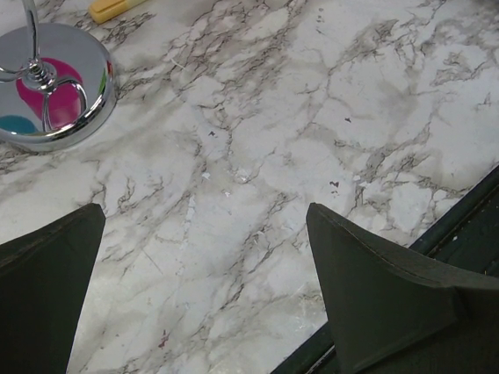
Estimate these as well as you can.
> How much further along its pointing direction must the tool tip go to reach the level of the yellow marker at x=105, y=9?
Estimated 30.9 centimetres.
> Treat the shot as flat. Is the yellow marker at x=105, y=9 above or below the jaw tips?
In the shot, the yellow marker at x=105, y=9 is above the jaw tips.
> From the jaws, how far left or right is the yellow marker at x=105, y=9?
About 12.4 centimetres to the left.
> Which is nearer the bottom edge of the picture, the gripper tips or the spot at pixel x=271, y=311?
The spot at pixel x=271, y=311 is closer to the bottom edge than the gripper tips.
